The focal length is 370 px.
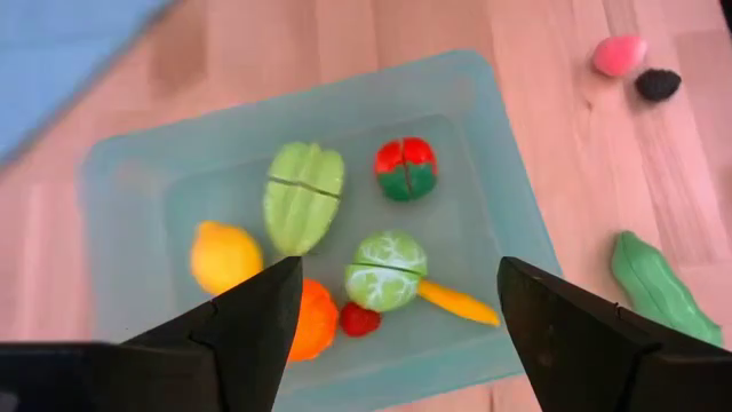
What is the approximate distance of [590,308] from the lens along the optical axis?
7.2 cm

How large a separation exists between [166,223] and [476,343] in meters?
0.240

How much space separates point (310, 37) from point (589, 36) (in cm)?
22.4

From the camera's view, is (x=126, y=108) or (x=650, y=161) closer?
(x=650, y=161)

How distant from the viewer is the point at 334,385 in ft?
0.818

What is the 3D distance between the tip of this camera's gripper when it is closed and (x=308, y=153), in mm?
150

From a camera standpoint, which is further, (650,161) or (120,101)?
(120,101)

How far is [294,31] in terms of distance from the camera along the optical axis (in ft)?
0.994

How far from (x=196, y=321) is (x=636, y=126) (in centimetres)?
32.5

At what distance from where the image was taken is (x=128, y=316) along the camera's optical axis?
224 millimetres

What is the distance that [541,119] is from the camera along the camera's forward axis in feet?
0.921

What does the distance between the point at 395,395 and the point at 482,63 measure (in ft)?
0.719

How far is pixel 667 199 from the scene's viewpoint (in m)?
0.265

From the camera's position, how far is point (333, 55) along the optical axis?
0.976 feet

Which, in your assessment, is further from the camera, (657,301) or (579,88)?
(579,88)

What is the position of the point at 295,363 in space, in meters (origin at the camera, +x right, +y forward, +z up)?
(-0.050, 0.251, -0.104)

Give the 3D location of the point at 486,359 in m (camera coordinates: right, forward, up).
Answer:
(0.079, 0.248, -0.101)

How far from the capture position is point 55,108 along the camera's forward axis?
0.295 meters

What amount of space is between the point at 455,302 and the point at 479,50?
7.74 inches

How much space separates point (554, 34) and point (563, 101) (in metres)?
0.057

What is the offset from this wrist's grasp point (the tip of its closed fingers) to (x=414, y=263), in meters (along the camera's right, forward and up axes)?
(0.017, 0.117, -0.014)

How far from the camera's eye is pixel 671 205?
10.41 inches

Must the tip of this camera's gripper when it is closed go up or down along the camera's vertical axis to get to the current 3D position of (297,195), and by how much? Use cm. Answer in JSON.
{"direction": "up", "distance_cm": 2.8}

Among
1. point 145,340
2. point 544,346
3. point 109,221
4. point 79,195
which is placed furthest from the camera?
point 79,195

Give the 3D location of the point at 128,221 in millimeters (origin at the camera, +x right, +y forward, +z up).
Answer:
(-161, 245, -8)

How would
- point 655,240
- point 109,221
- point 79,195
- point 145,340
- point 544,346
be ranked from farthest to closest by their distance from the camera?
point 79,195 → point 655,240 → point 109,221 → point 544,346 → point 145,340

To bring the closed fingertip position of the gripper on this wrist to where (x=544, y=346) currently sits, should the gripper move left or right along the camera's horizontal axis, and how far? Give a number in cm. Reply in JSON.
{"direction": "right", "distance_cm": 2.9}
